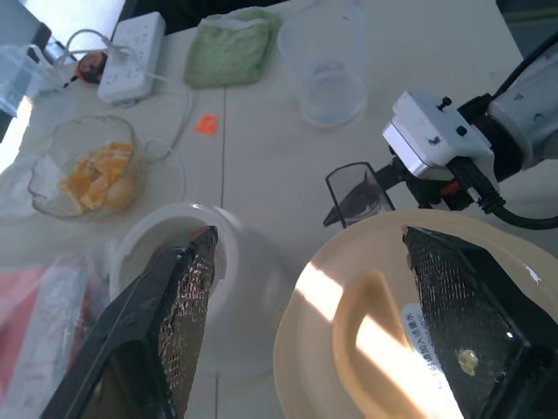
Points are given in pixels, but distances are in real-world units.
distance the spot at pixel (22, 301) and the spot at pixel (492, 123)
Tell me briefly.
Straight line: 462 millimetres.
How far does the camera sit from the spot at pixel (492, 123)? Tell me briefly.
216 millimetres or so.
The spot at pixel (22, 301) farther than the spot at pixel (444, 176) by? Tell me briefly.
165 millimetres behind.
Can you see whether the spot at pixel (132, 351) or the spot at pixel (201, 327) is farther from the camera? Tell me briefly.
That would be the spot at pixel (201, 327).
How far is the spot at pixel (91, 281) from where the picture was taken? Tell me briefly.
Around 371 millimetres.
